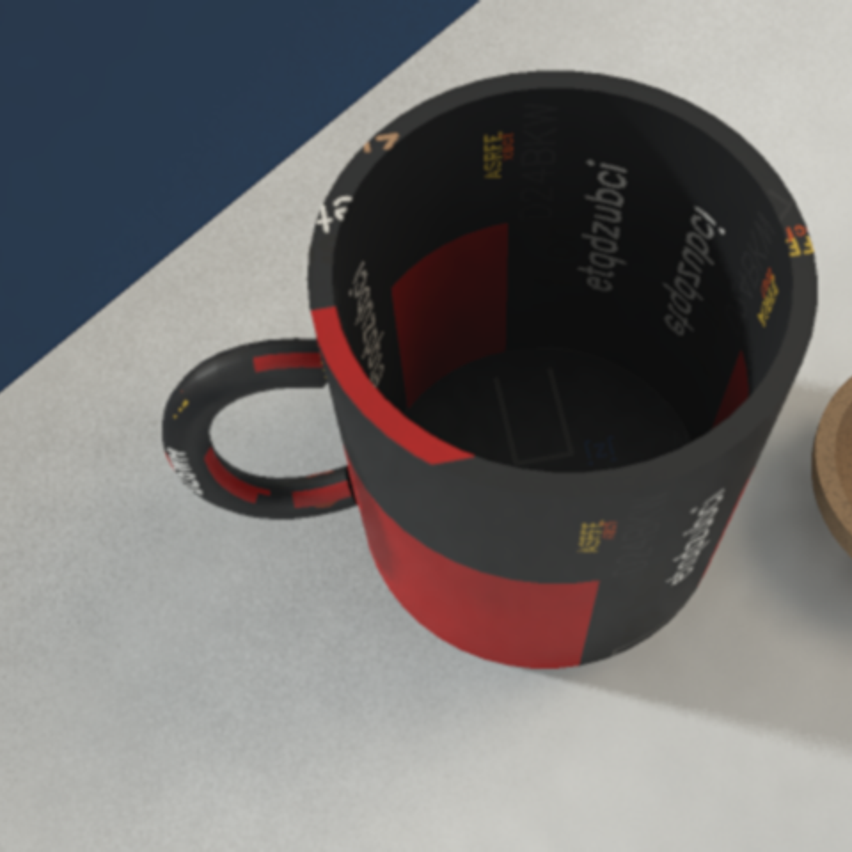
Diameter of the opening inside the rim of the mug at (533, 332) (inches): 3.4
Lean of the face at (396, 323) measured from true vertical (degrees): 1
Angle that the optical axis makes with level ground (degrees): 62
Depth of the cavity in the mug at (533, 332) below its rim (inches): 3.9
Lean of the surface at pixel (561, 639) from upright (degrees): 1
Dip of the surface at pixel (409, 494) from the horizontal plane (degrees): 89
